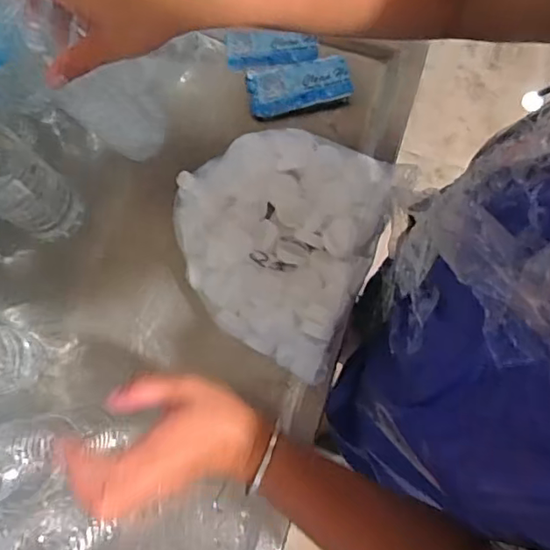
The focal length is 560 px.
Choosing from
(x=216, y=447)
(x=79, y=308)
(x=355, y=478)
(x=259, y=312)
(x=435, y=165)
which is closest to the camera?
(x=216, y=447)

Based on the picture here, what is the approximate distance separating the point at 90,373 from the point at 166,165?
0.222 metres

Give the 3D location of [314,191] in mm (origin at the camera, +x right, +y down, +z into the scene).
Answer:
(39, -81, 543)

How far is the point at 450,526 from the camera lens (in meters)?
0.405

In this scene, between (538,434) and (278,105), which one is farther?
(278,105)

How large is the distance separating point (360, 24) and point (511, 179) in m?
0.191

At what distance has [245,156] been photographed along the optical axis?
0.541m

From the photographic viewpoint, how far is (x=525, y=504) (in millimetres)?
269

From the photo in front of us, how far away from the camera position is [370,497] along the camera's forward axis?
1.347 feet

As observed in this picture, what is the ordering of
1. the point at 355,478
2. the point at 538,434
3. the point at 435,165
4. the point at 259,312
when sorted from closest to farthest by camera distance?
1. the point at 538,434
2. the point at 355,478
3. the point at 259,312
4. the point at 435,165

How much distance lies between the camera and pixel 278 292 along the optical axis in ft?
1.687

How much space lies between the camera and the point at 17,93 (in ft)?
1.788

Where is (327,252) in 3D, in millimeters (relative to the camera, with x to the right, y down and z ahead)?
(51, -22, 541)

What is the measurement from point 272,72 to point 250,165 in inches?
5.22

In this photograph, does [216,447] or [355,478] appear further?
[355,478]

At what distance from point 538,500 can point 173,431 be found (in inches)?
8.28

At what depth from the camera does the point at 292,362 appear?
524 mm

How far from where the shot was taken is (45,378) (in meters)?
0.545

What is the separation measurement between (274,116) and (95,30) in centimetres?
22.7

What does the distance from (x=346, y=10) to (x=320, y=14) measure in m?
0.020

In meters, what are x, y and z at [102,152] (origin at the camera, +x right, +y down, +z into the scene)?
(-0.186, -0.131, 0.604)

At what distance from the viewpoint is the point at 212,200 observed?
0.539m

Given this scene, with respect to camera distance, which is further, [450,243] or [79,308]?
[79,308]
